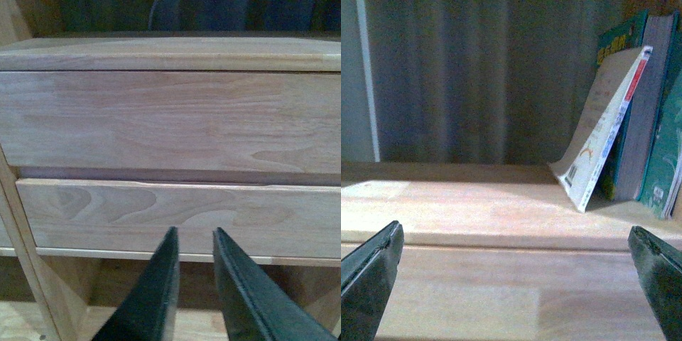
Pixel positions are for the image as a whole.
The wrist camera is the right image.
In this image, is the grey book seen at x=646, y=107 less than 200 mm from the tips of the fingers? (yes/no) no
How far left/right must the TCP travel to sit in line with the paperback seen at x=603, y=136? right: 135 mm
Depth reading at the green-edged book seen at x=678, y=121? 327 mm
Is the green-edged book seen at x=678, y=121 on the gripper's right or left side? right
